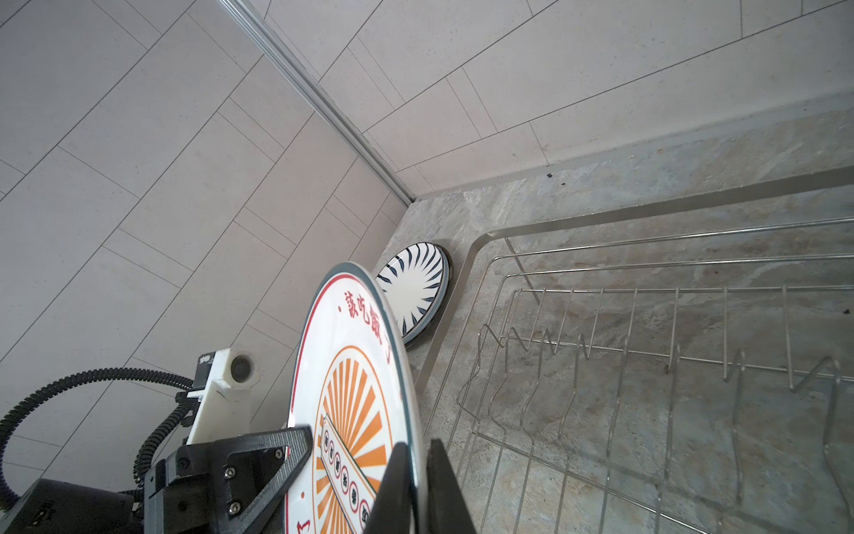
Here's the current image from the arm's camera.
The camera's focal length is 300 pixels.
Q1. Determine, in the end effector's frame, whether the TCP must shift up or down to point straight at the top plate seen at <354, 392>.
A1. down

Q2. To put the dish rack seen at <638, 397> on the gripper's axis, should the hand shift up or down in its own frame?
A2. down

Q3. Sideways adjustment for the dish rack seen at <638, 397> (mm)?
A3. right 199

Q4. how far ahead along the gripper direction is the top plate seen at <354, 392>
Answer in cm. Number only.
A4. 5.2

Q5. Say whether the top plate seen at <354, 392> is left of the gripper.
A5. Yes.

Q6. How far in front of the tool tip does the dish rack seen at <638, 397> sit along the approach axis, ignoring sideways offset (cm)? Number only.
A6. 13.5

